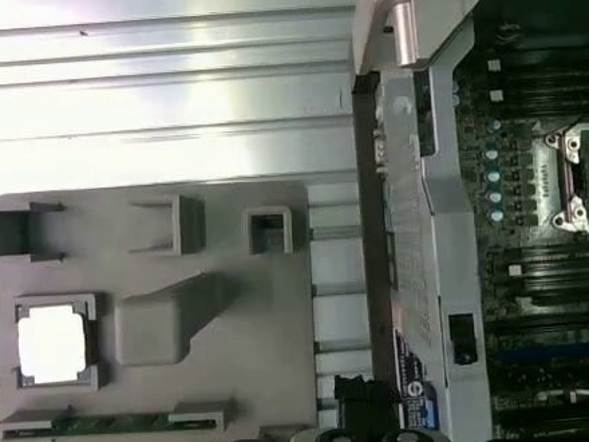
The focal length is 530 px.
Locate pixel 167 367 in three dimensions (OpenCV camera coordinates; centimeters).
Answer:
(-8.6, 10.1, 37.5)

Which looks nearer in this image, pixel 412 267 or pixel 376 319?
pixel 412 267

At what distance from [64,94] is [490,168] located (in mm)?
304

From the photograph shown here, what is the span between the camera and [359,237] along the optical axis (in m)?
0.374

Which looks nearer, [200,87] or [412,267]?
[412,267]

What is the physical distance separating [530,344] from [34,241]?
348 mm

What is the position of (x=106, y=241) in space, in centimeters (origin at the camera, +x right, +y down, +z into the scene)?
(-12.9, 1.4, 37.7)

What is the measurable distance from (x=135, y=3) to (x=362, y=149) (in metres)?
0.195

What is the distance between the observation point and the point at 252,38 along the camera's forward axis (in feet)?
1.242

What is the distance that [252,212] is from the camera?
33.3cm

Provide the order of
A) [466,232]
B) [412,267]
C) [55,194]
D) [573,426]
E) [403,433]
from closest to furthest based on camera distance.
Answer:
[403,433] → [466,232] → [412,267] → [573,426] → [55,194]

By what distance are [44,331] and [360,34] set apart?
10.93 inches

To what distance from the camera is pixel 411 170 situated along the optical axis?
242mm

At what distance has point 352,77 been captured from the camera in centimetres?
35.7

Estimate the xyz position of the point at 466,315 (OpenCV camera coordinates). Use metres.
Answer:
(0.067, 0.037, 0.204)

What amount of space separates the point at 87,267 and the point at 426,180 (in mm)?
258

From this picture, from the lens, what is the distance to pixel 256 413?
372 millimetres

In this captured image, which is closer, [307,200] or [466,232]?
[466,232]

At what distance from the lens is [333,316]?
14.74 inches

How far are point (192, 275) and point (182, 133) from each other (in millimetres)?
100

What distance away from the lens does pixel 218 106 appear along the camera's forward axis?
14.94 inches

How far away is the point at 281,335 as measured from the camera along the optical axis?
1.219ft

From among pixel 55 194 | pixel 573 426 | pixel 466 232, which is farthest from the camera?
pixel 55 194
